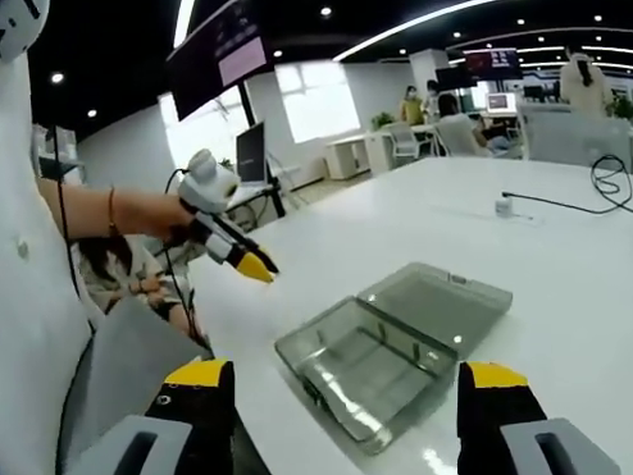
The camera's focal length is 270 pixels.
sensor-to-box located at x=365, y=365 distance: 10.8in
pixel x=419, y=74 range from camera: 199.4in
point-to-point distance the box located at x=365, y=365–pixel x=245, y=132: 42.1in
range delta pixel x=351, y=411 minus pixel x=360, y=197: -26.8in
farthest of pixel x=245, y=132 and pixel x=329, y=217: pixel x=245, y=132
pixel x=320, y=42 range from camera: 170.7in
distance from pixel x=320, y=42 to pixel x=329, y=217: 203.5in
